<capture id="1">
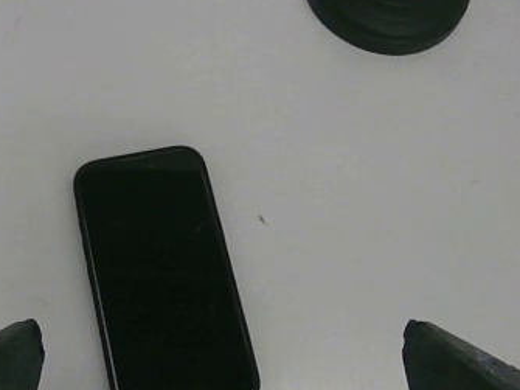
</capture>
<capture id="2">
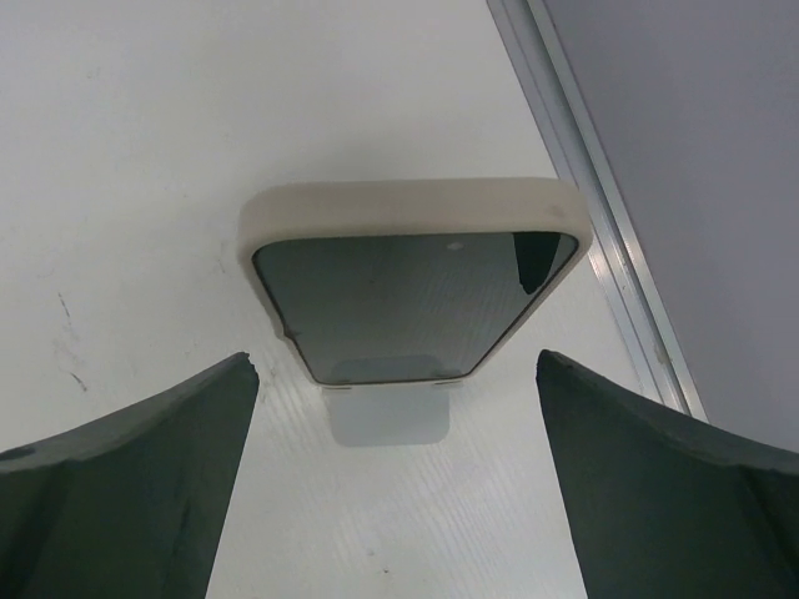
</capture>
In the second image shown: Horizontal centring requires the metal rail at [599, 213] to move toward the left.
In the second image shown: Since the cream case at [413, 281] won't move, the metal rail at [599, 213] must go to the left in the image to meet it.
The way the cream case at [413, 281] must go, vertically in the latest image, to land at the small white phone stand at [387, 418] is down.
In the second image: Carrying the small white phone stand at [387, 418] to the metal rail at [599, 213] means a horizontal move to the right in the frame.
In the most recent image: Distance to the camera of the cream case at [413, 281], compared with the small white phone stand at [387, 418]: closer.
